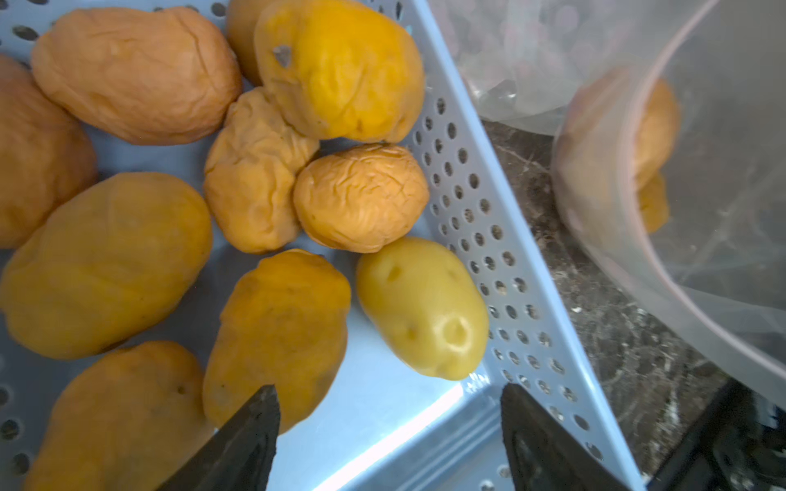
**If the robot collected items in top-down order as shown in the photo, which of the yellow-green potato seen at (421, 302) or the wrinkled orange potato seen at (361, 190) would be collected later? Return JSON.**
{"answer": "the yellow-green potato"}

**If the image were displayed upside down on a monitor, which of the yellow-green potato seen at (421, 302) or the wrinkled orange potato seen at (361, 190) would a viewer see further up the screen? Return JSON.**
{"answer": "the yellow-green potato"}

